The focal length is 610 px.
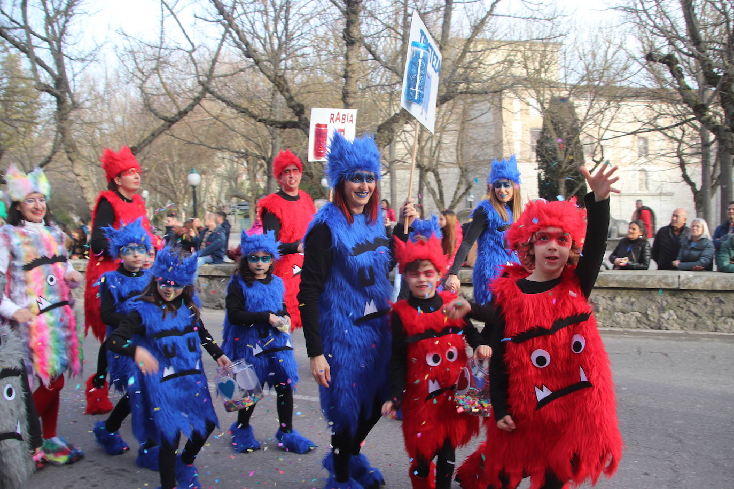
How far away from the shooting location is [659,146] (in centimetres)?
3294

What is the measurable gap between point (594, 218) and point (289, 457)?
2779 millimetres

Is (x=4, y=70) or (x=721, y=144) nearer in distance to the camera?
(x=721, y=144)

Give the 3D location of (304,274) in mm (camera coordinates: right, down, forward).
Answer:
(-349, 168, 3381)

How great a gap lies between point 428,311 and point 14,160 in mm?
31426

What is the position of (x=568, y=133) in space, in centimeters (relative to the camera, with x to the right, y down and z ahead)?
(691, -380, 2084)

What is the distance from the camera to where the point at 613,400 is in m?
2.74

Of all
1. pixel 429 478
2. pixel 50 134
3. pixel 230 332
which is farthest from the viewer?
pixel 50 134

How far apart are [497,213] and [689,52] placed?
8.43 m

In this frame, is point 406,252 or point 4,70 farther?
point 4,70

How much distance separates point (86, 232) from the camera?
18.7 meters

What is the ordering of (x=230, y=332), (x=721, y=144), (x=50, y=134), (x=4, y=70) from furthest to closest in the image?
(x=50, y=134)
(x=4, y=70)
(x=721, y=144)
(x=230, y=332)

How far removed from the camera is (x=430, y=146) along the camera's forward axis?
26547 millimetres

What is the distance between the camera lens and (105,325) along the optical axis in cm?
515

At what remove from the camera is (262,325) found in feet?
14.4

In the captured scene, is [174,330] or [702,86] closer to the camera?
[174,330]

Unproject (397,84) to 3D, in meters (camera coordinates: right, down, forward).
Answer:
(0.72, -3.77, 14.34)

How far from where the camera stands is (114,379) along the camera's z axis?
4.32m

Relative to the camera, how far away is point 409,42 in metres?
4.49

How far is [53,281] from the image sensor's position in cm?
449

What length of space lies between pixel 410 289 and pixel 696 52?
360 inches

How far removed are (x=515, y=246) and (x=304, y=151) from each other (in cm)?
1873

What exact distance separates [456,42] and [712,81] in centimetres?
631
